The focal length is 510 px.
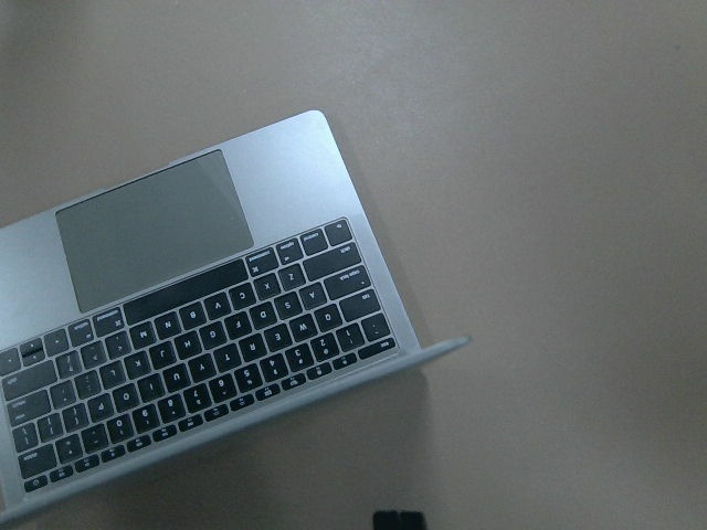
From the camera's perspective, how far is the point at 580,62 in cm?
40.3

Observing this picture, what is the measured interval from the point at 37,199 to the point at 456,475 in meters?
0.379

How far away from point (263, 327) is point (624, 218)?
273 millimetres

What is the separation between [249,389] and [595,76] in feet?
1.160

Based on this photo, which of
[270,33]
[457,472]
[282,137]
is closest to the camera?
[457,472]

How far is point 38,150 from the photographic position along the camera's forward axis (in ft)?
1.358

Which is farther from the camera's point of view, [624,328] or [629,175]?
[629,175]

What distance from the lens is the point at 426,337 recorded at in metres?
0.362

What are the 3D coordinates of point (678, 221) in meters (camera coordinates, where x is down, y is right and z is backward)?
(-0.030, 0.235, -0.370)

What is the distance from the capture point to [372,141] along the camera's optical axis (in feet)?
1.306

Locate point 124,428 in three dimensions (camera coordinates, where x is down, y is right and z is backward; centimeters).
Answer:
(11.4, -15.9, -35.2)

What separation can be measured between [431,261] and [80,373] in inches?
10.39

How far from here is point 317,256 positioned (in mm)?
370

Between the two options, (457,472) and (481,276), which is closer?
(457,472)

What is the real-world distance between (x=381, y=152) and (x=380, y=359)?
6.22 inches

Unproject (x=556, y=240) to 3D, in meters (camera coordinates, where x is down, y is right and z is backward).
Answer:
(-0.017, 0.147, -0.372)

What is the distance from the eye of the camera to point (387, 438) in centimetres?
34.9

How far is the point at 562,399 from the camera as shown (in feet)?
1.141

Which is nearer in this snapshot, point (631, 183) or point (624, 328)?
point (624, 328)

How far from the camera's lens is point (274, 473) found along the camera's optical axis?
0.348m

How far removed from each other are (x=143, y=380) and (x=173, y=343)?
0.105 feet

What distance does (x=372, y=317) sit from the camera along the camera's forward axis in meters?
0.359

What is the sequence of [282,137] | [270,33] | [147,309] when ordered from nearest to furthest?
[147,309]
[282,137]
[270,33]
